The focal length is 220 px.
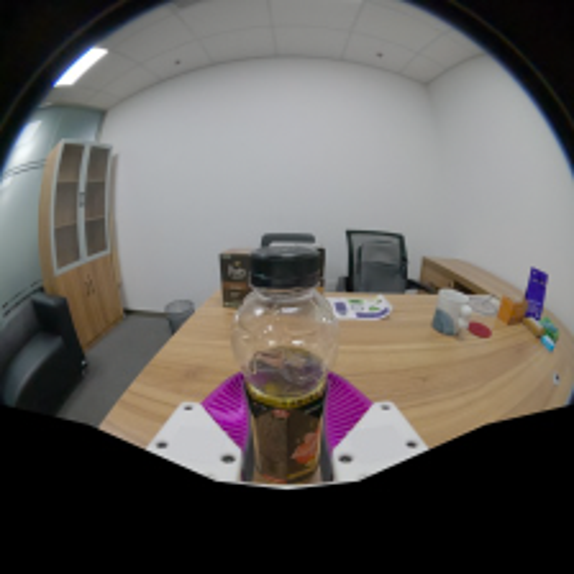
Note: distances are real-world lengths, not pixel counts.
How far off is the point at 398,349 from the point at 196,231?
1.815m

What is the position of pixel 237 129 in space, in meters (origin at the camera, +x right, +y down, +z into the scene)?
(-0.428, -1.301, 1.490)

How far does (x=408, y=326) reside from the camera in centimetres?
48.9

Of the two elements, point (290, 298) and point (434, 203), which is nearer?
point (290, 298)

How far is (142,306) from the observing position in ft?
6.671

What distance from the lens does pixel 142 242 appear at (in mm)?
1816

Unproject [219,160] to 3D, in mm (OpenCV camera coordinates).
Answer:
(-575, -1041, 1582)

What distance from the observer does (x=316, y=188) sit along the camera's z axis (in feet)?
5.395

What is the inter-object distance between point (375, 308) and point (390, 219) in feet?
4.596

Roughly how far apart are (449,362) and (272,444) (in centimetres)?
40.6

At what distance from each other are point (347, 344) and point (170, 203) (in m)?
1.925

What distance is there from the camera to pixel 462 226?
54.14 inches

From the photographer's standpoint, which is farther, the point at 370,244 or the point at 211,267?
the point at 211,267

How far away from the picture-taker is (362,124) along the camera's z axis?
143.3 centimetres

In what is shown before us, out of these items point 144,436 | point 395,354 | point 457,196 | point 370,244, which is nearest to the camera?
point 144,436

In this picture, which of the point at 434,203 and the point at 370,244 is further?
the point at 434,203

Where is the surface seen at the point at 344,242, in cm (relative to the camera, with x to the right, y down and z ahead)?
(45.9, -35.6, 177.0)

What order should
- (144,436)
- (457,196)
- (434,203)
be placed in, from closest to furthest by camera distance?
(144,436) < (457,196) < (434,203)

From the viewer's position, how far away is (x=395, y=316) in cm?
54.3

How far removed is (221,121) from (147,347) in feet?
6.628

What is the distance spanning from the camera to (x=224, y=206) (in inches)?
67.32

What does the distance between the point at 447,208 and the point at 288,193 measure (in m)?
1.460

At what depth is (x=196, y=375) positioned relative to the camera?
33.2 cm
